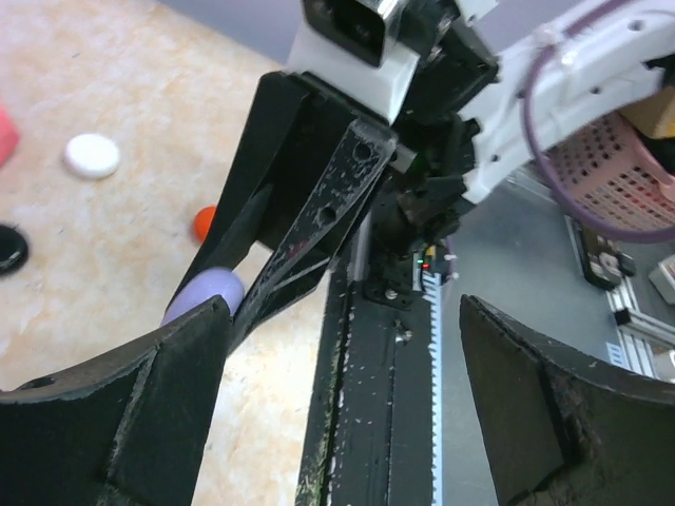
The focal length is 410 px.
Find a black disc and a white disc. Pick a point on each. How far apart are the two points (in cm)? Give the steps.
Black disc: pixel (13, 242), depth ≈ 34.0 cm
White disc: pixel (92, 155), depth ≈ 40.9 cm
Difference across the image ≈ 9.3 cm
Depth difference = 40.9 - 34.0 = 6.9 cm
Distance = √(difference across the image² + depth difference²) = √(9.3² + 6.9²) = 11.6 cm
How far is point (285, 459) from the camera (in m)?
0.38
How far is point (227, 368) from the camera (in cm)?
39.1
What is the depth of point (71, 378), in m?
0.08
